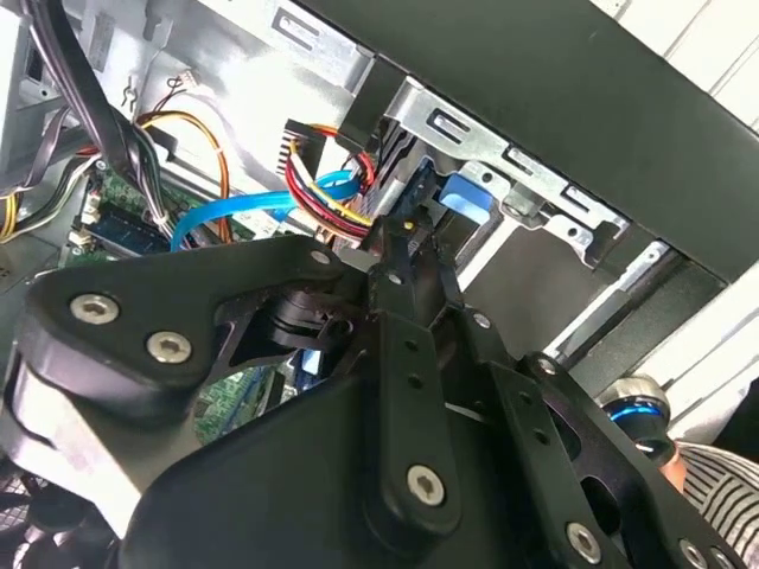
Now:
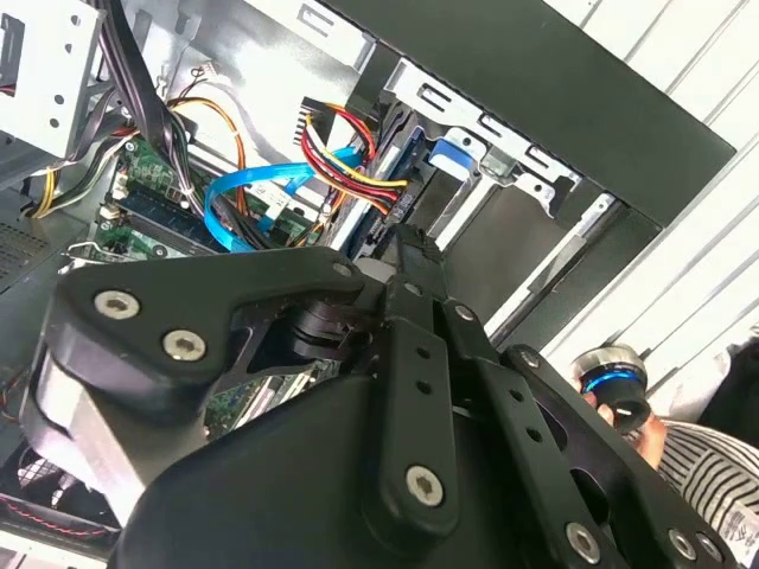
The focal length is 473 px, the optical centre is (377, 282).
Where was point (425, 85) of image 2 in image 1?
[436, 112]
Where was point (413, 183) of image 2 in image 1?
[420, 227]
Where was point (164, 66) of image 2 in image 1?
[131, 77]
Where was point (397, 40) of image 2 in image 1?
[402, 55]
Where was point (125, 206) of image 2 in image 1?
[94, 232]
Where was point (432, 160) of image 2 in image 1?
[443, 200]
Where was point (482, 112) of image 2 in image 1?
[507, 143]
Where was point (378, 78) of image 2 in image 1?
[377, 102]
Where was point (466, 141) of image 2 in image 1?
[486, 177]
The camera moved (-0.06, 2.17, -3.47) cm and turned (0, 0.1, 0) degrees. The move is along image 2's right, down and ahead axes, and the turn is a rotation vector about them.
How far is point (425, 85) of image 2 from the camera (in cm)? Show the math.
In image 1: (436, 112)
Lens distortion: small
With the camera's turn undone = (436, 112) rotated by (0, -0.1, 0) degrees = (435, 112)
Shift in y = 112 - 85 = 27 px
Pixels from centre = 112 - 282 = -170 px
Depth = (focal length * move down - pixels from centre * move ahead) / shift = (473 * 2.17 - (-170) * (-3.47)) / 27 = (1026.41 - 589.9) / 27 = 436.51 / 27 = 16.2 cm
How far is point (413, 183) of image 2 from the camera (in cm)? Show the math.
In image 1: (420, 227)
Lens distortion: small
With the camera's turn undone = (420, 227) rotated by (0, -0.1, 0) degrees = (419, 227)
Shift in y = 227 - 183 = 44 px
Pixels from centre = 227 - 282 = -55 px
Depth = (focal length * move down - pixels from centre * move ahead) / shift = (473 * 2.17 - (-55) * (-3.47)) / 44 = (1026.41 - 190.85) / 44 = 835.56 / 44 = 19.0 cm
